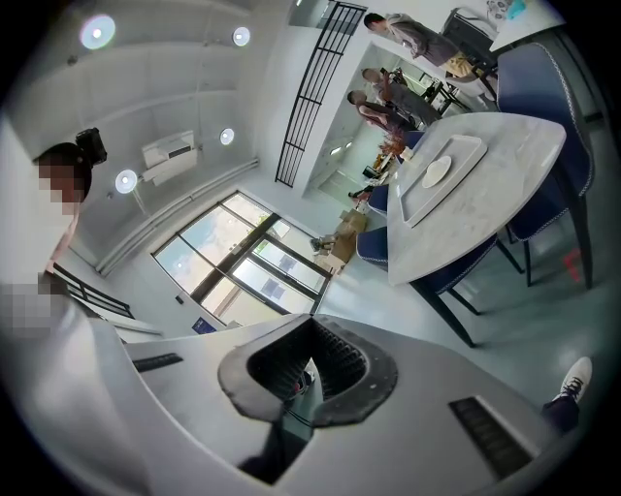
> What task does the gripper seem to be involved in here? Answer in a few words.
Handling tableware on a table
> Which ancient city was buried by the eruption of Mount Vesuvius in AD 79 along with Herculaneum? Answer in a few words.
Pompeii
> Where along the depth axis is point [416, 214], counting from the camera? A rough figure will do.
~0.4 m
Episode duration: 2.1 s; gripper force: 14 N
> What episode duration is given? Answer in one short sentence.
The episode duration is 2.1 s.
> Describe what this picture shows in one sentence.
A tilted fisheye view from a gripper shows a bright room with a marble-look table, chairs, large windows and several people standing about.
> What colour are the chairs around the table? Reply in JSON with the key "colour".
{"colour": "blue"}
